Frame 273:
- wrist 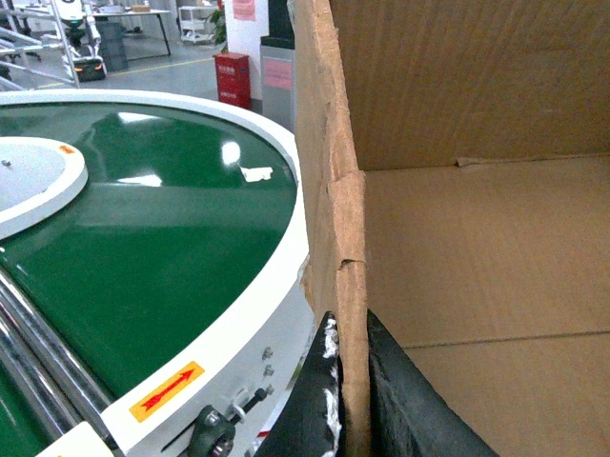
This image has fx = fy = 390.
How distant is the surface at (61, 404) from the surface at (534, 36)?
583 millimetres.

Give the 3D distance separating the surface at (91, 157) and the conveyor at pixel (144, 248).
491 millimetres.

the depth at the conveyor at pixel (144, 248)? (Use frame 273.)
720 millimetres.

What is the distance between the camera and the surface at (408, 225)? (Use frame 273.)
315 millimetres.

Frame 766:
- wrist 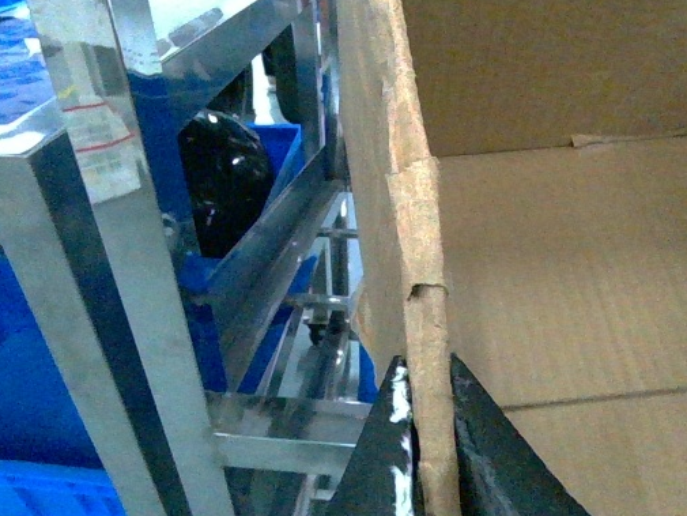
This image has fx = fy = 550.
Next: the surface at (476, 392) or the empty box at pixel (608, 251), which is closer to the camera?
The surface at (476, 392).

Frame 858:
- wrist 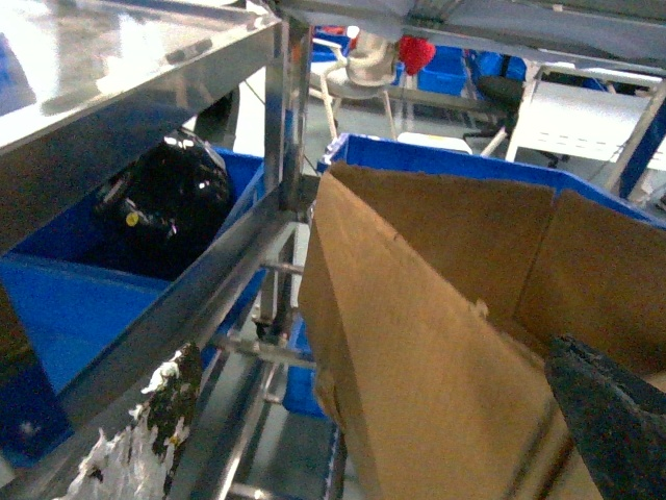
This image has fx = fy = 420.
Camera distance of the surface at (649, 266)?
425 millimetres.

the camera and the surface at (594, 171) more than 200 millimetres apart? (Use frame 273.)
Yes.

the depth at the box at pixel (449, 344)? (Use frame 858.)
209 millimetres.

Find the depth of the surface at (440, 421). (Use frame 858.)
213 millimetres.

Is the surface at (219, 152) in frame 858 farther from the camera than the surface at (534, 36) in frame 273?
Yes.

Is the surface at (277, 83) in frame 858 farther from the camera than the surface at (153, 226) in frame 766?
Yes.

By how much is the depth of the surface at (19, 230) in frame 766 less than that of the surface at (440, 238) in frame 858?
184 millimetres.

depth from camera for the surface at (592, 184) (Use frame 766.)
318 millimetres.

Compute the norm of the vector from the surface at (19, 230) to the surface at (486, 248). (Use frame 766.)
260 millimetres.

